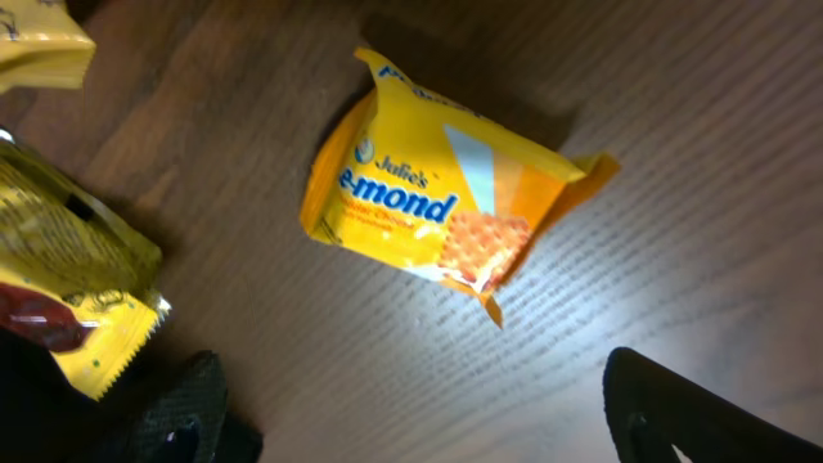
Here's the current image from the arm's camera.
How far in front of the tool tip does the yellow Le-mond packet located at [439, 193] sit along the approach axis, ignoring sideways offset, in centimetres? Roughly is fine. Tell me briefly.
I'd say 3 cm.
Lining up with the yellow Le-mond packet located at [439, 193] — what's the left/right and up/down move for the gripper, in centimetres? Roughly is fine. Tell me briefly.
Move 1 cm right and 3 cm up.
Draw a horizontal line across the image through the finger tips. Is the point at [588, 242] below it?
No.
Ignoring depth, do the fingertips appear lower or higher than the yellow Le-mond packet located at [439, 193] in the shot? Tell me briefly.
In the shot, the fingertips appear lower than the yellow Le-mond packet located at [439, 193].
